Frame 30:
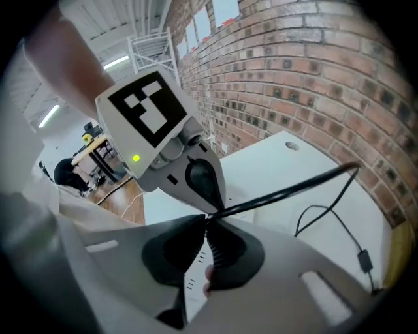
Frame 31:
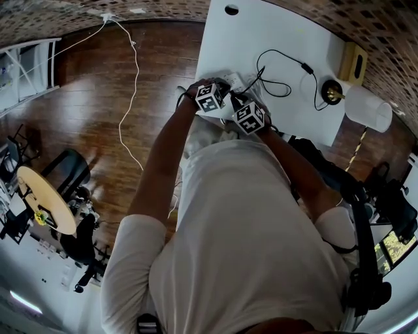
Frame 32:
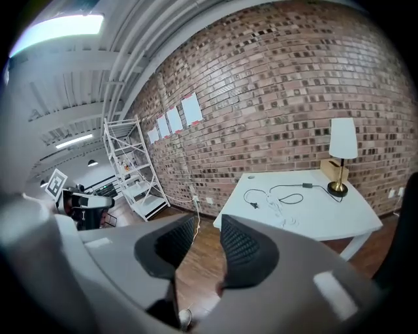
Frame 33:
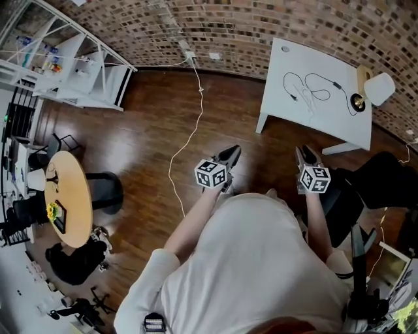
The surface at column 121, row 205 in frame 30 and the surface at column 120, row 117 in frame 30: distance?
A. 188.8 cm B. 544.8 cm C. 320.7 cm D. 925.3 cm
A. 188.8 cm
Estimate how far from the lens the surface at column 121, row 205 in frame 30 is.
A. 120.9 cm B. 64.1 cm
A. 120.9 cm
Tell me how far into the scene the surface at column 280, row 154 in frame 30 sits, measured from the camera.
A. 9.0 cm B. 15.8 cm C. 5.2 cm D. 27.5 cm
D. 27.5 cm
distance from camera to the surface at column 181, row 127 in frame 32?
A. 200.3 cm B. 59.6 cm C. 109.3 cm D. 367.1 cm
C. 109.3 cm
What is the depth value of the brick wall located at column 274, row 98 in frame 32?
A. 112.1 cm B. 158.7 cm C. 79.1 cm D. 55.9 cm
D. 55.9 cm
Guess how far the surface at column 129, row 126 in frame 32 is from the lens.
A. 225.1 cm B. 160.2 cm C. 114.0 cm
B. 160.2 cm
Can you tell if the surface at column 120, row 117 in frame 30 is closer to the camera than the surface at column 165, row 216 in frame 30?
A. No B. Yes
B. Yes
